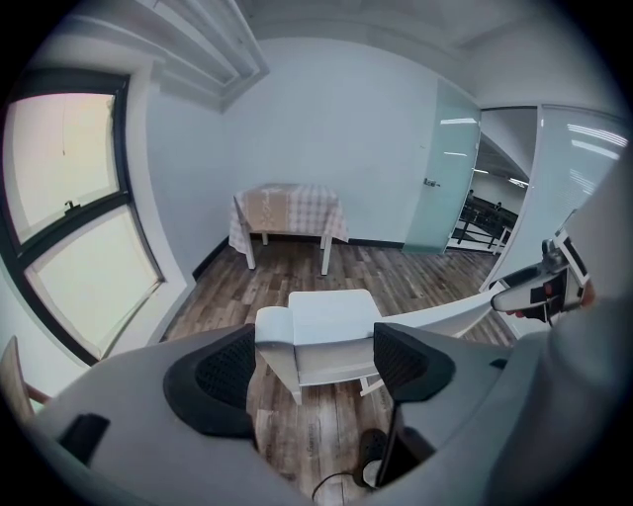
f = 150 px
Prompt: Which is closer to the camera if you compare point (240, 231) and point (422, 154)?
Response: Of point (422, 154) and point (240, 231), the one nearer the lens is point (240, 231).

Prompt: distance from camera to point (370, 264)?
Response: Point (370, 264) appears at a camera distance of 1.68 m.

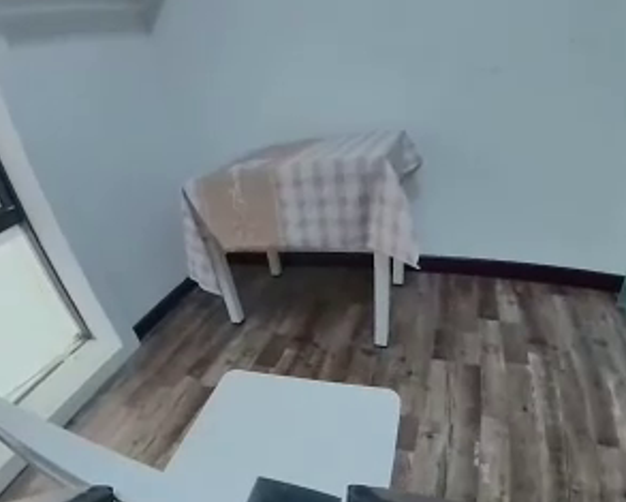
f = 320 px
Prompt: Which is closer to the camera if you compare point (148, 39) and point (424, 325)?
Response: Of point (424, 325) and point (148, 39), the one nearer the lens is point (424, 325).

Prompt: distance from camera to point (41, 58)?
Response: Point (41, 58) appears at a camera distance of 1.05 m.

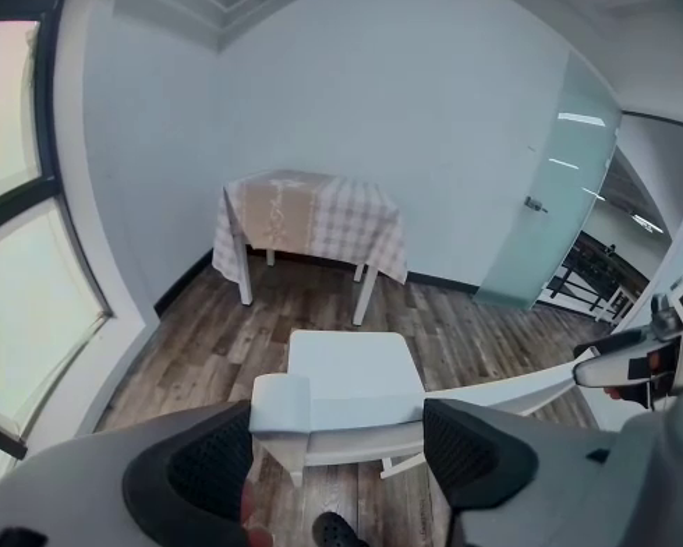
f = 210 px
Prompt: Which is closer to the camera if you compare point (257, 116) and point (251, 363)?
Response: Of point (251, 363) and point (257, 116), the one nearer the lens is point (251, 363).

Prompt: distance from camera to point (402, 327)?
Response: Point (402, 327) appears at a camera distance of 1.35 m.

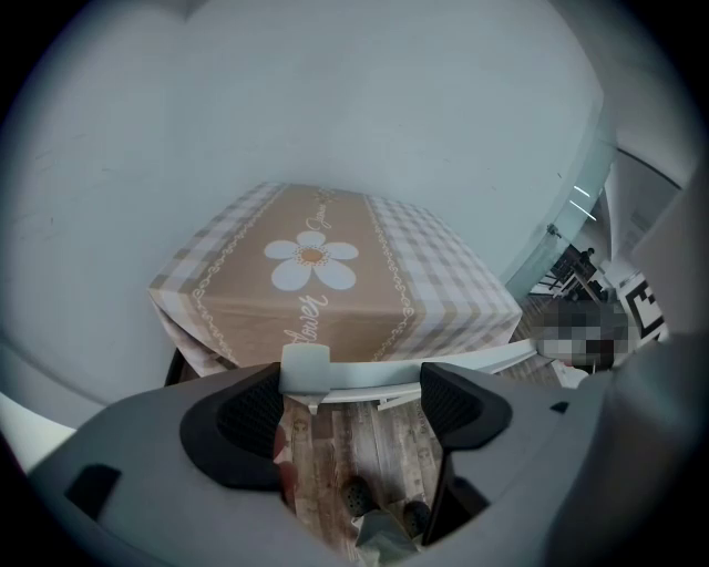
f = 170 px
Prompt: Which is closer to the camera if you compare point (224, 178) and point (399, 383)?
Response: Of point (399, 383) and point (224, 178), the one nearer the lens is point (399, 383).

Prompt: distance from camera to point (440, 374)?
Response: Point (440, 374) appears at a camera distance of 0.08 m.

